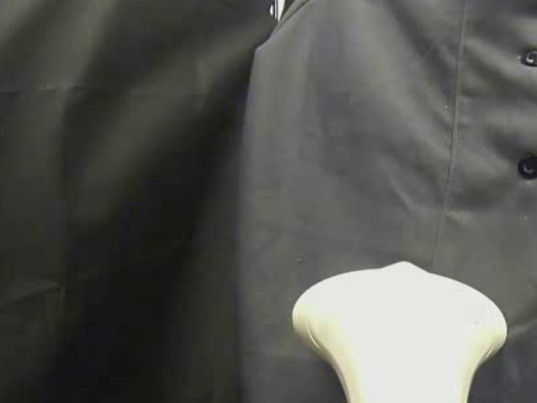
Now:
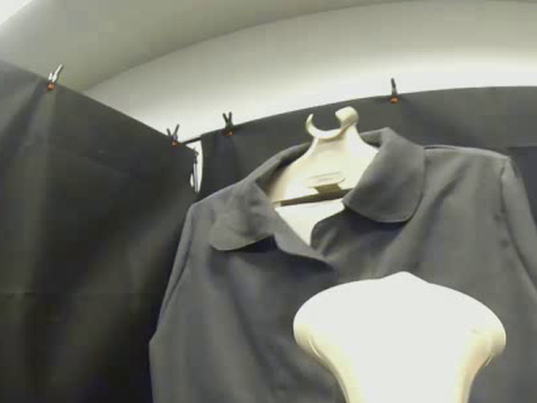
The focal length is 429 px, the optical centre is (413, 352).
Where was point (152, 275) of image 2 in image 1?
[222, 80]
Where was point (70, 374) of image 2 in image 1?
[111, 176]
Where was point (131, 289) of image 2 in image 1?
[198, 95]
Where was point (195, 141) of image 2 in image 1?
out of view
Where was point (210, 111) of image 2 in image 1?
out of view
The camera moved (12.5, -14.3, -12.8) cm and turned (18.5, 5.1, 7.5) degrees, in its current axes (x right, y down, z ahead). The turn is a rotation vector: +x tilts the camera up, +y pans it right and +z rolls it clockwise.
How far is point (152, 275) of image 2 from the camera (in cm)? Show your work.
Match in image 1: (222, 80)
Lens distortion: too large to triangulate
Depth by eye ≈ 100.9 cm
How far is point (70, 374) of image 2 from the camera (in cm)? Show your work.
Match in image 1: (111, 176)
Lens distortion: too large to triangulate
Depth by eye ≈ 67.3 cm
